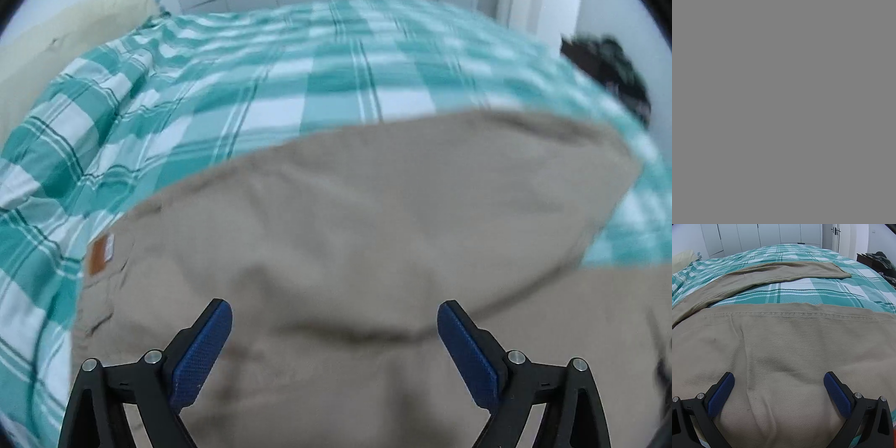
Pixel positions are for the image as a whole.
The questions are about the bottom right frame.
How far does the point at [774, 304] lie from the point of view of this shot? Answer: about 176 millimeters
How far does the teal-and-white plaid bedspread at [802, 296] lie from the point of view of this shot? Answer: about 198 millimeters
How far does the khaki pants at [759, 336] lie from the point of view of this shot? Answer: about 134 millimeters
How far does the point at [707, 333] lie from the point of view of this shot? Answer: about 146 millimeters
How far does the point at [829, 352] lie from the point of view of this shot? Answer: about 116 millimeters
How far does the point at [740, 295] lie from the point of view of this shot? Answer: about 226 millimeters
